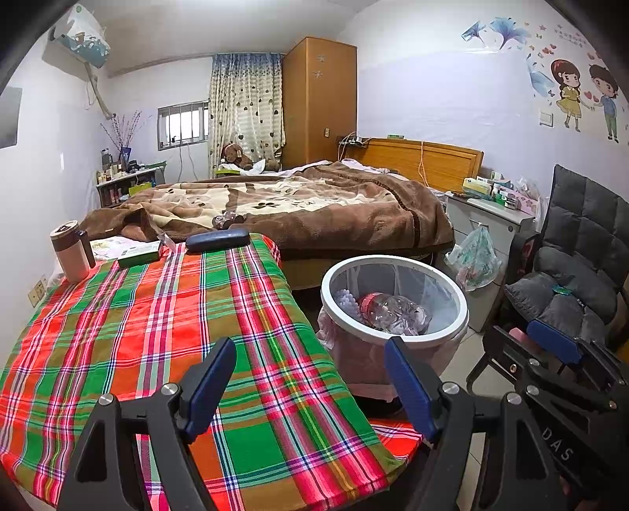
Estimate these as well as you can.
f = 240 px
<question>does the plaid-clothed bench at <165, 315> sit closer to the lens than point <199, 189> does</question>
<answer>yes</answer>
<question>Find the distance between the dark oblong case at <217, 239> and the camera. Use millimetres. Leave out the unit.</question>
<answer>490</answer>
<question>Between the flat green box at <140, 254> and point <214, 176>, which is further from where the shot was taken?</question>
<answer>point <214, 176></answer>
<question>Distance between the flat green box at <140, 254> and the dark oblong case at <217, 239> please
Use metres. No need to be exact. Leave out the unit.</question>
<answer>0.18</answer>
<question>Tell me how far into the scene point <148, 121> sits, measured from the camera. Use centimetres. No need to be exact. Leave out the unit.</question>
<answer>179</answer>
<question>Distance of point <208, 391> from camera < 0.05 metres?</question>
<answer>no</answer>
